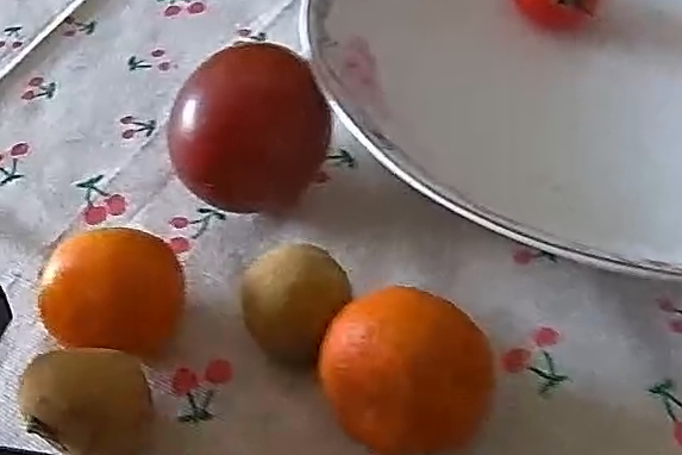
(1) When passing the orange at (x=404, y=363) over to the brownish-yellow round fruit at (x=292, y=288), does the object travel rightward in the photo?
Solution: no
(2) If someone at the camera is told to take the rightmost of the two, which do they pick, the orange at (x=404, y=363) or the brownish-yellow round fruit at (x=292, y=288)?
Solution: the orange
